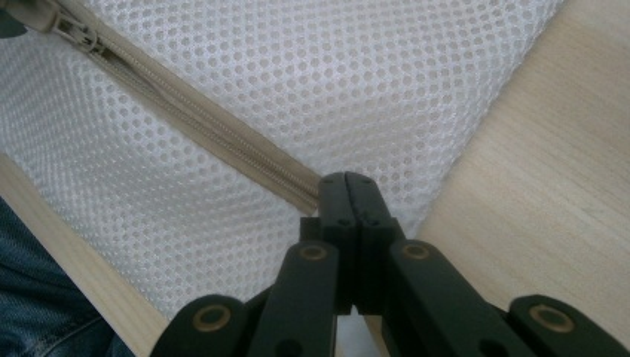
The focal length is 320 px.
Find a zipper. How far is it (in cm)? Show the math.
Position in the image: (195, 119)
Opposite edges: (163, 115), (186, 82)
Size in the image = sqrt((186 - 163)**2 + (115 - 82)**2) = 40 px
Actual size ~ 1.5 cm
Distance from the camera = focal length * actual size / size in the image = 320 * 1.5 / 40 = 12.0 cm
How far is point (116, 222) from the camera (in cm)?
12.9
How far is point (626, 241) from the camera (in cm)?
9.7
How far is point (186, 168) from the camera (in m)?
0.119
